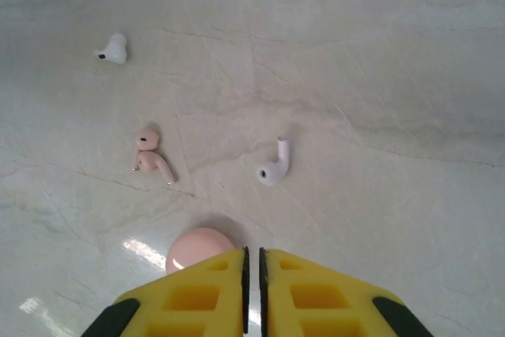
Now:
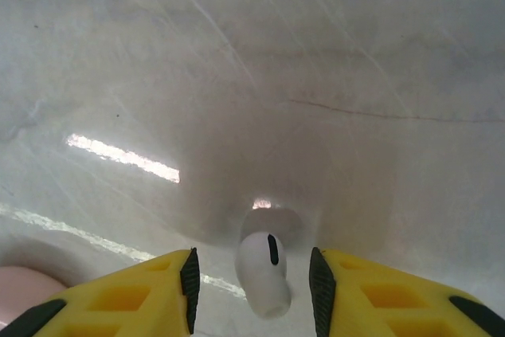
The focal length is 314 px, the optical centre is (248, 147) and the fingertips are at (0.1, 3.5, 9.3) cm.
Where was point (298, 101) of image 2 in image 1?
[377, 148]
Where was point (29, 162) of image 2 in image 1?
[240, 170]
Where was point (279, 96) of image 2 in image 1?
[368, 145]
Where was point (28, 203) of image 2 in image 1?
[229, 193]
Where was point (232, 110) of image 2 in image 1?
[347, 150]
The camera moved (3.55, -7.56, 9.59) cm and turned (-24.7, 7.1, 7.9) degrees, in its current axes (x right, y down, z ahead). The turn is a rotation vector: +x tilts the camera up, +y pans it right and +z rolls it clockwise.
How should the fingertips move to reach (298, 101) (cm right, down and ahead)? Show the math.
In image 1: (377, 148)
Lens distortion: small
Corrected for the turn = (377, 148) rotated by (24.7, -7.1, -7.9) degrees = (333, -10)
Shift in y = -10 − 101 = -111 px
Pixels from centre = -10 − 147 = -157 px
Depth = (focal length × move down − pixels from centre × move ahead) ÷ shift = (314 × (-7.56) − (-157) × 9.59) ÷ (-111) = (-2373.84 − (-1505.63)) ÷ (-111) = -868.21 ÷ (-111) = 7.8 cm
Right of the camera = (x − centre x) × depth ÷ focal length = (298 − 248) × 7.8 ÷ 314 = 1.2 cm
Down from the camera = (y − centre y) × depth ÷ focal length = (101 − 147) × 7.8 ÷ 314 = -1.1 cm
From the fingertips = (right, down, depth) − fingertips = (1.2, -1.1, 7.8) − (0.1, 3.5, 9.3) = (1.1, -4.6, -1.5) cm
Would the fingertips close on that exact spot? no
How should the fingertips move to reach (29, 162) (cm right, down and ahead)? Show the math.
In image 1: (240, 170)
Lens distortion: small
Corrected for the turn = (240, 170) rotated by (24.7, -7.1, -7.9) degrees = (192, 33)
Shift in x = 192 − 29 = 163 px
Pixels from centre = 192 − 248 = -56 px
Depth = (focal length × move right − pixels from centre × move ahead) ÷ shift = (314 × 3.55 − (-56) × 9.59) ÷ 163 = (1114.7 − (-537.04)) ÷ 163 = 1651.74 ÷ 163 = 10.1 cm
Right of the camera ≈ -7.2 cm
Down from the camera ≈ 0.5 cm
From the fingertips = (right, down, depth) − fingertips = (-7.2, 0.5, 10.1) − (0.1, 3.5, 9.3) = (-7.3, -3.0, 0.8) cm
Would the fingertips close on that exact spot? no
